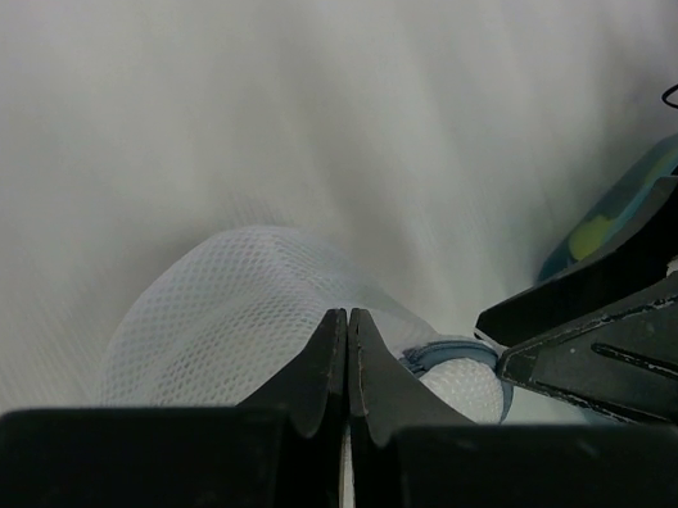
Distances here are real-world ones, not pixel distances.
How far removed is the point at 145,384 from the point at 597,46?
50.3 centimetres

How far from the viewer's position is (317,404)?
78 mm

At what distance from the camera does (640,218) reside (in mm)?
237

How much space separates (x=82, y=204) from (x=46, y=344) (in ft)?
0.239

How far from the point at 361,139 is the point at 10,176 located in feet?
0.680

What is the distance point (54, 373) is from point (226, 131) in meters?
0.161

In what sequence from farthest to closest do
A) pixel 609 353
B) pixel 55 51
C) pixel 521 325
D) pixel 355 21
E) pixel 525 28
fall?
pixel 525 28, pixel 355 21, pixel 55 51, pixel 521 325, pixel 609 353

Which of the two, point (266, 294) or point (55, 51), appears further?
point (55, 51)

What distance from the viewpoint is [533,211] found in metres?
0.428

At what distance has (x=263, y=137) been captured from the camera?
311mm

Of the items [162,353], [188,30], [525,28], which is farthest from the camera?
[525,28]

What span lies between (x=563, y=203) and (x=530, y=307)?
0.813ft

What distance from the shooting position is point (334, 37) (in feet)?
1.113

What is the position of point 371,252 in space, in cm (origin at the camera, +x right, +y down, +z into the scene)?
(2.3, -0.1, 34.6)

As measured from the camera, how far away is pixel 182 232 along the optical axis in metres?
0.285

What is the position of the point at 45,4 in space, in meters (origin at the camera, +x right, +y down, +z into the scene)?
(-0.150, -0.128, 0.257)

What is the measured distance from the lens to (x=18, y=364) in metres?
0.244

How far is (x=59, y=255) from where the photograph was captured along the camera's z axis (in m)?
0.254

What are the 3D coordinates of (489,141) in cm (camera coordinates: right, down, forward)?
(12.2, -9.1, 40.6)

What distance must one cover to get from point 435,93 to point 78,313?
28.5 cm

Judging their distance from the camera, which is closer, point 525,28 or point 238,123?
point 238,123

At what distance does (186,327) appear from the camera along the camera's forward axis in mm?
220

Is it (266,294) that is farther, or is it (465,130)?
(465,130)
